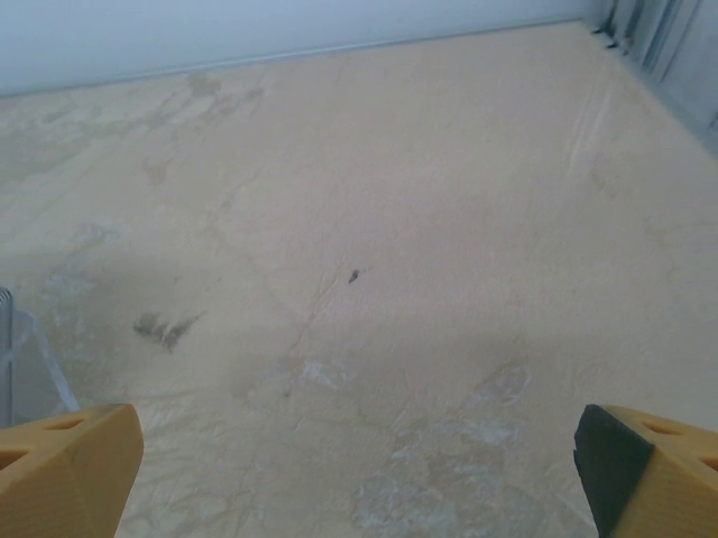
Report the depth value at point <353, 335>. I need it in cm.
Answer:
Approx. 20.5 centimeters
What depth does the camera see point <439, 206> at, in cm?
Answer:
Approx. 25.4 centimeters
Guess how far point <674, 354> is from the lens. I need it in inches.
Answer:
Approx. 7.3 inches
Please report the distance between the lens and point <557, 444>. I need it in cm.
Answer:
Approx. 16.7 centimeters
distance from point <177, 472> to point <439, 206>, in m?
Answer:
Approx. 0.184 meters
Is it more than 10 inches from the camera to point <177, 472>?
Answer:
No
